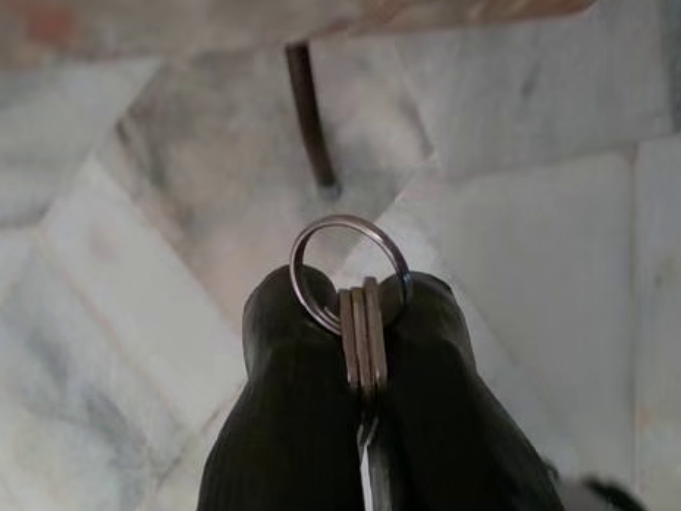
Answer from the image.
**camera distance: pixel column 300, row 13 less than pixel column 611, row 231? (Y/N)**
Y

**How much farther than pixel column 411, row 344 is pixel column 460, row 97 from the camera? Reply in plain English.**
Something like 57.4cm.

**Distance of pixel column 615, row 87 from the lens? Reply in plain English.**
The camera is 64.1cm from pixel column 615, row 87.

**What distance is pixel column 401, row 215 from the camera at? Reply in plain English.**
It's 63.8cm away.

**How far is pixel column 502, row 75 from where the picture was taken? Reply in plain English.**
Maybe 65.0cm.

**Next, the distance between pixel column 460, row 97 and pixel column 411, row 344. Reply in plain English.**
The distance is about 61.3cm.

